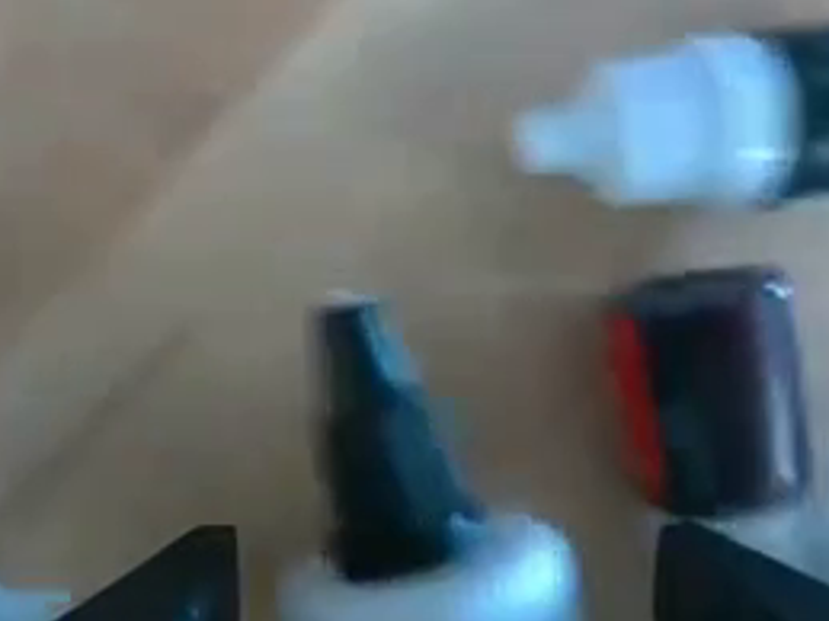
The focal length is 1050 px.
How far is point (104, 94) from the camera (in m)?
0.105
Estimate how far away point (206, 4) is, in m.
0.106
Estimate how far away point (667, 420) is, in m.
0.112
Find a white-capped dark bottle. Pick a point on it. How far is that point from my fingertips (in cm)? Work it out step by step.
Where the fingertips would meet: pixel (475, 586), depth ≈ 10.9 cm
White-capped dark bottle: pixel (760, 107), depth ≈ 10.2 cm
Ahead = object depth - fingertip depth = 10.2 - 10.9 = -0.7 cm
Right of the fingertips ≈ 2.7 cm
Down from the fingertips ≈ -4.8 cm
Total distance = √(ahead² + right² + down²) = √((-0.7)² + 2.7² + (-4.8)²) = 5.6 cm
